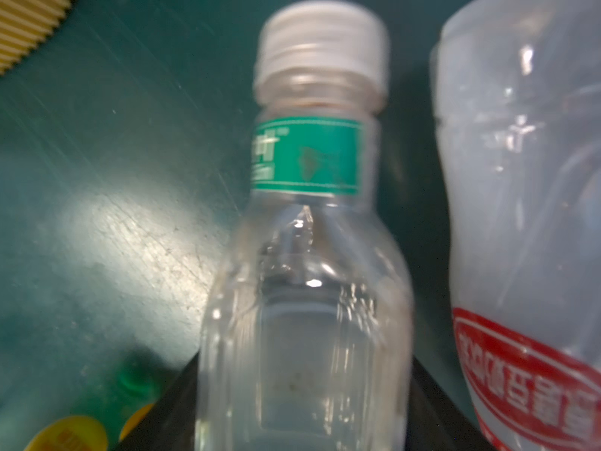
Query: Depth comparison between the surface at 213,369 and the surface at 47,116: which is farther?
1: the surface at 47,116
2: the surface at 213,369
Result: 1: the surface at 47,116
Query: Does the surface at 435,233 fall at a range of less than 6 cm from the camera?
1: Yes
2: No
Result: 2: No
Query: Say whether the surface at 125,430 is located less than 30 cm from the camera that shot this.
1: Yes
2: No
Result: 1: Yes
